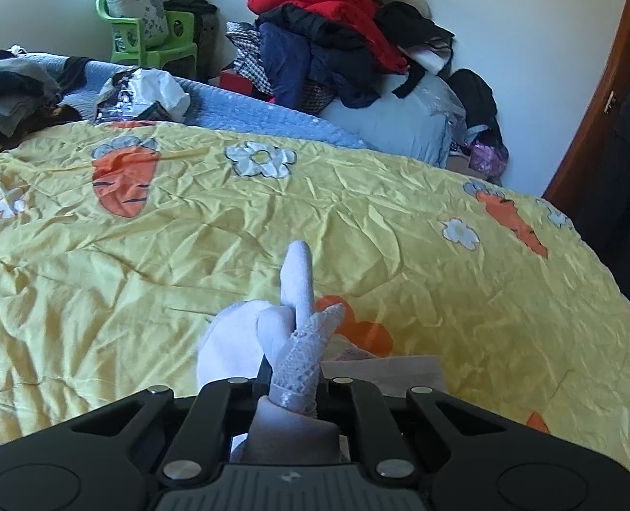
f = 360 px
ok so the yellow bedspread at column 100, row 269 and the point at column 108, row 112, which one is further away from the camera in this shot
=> the point at column 108, row 112
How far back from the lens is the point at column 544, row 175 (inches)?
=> 65.9 inches
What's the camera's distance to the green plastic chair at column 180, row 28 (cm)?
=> 168.3 centimeters
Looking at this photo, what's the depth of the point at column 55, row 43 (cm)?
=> 128.4 centimeters
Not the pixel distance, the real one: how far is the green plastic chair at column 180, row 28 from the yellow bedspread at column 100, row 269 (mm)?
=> 2014 millimeters
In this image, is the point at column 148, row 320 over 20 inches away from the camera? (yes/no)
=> no
